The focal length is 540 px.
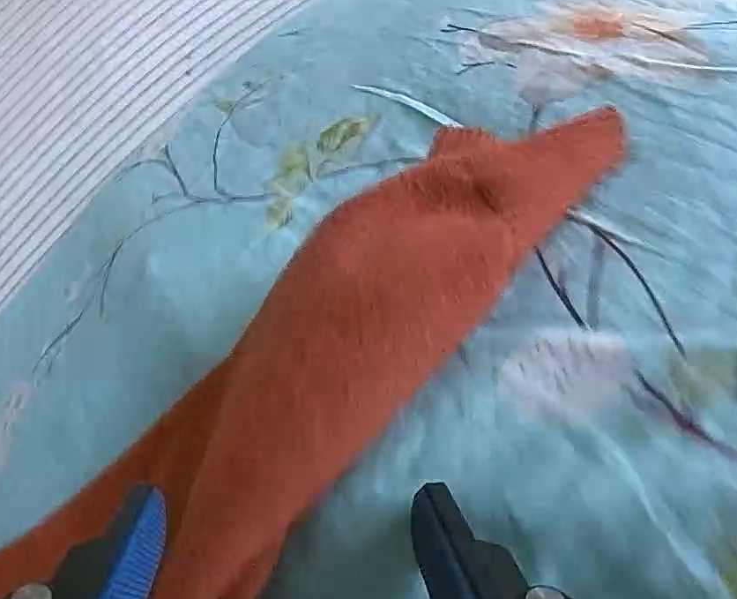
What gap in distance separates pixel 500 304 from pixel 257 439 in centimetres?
7.2

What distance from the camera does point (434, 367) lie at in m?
0.130

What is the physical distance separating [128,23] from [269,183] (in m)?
0.221

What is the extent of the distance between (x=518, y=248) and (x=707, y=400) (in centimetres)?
6.5

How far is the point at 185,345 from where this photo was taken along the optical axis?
0.710ft

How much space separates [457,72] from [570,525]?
197 millimetres

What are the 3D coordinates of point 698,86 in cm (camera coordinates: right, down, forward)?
(12.4, -8.0, 16.3)

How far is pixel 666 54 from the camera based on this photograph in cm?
17.9

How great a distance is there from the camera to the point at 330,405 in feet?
0.394

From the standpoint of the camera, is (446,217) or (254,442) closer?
(254,442)

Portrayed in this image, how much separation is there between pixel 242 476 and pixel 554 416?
0.073 metres

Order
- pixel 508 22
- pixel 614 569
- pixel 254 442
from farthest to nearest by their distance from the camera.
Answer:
1. pixel 508 22
2. pixel 254 442
3. pixel 614 569

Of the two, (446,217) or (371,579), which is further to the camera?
(446,217)

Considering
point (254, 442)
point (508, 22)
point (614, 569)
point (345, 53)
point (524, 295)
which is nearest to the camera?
point (614, 569)

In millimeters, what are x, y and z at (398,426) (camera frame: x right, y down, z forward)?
(8, 31, 130)

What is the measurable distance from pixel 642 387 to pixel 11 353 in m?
0.352

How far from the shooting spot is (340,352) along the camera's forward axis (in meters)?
0.125

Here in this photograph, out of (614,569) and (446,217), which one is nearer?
(614,569)

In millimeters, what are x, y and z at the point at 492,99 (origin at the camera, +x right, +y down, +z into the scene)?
(52, -82, 208)

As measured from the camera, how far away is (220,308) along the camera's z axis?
0.714ft

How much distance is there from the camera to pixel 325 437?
11.8 cm

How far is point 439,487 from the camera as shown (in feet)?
0.338

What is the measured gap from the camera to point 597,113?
0.166 meters
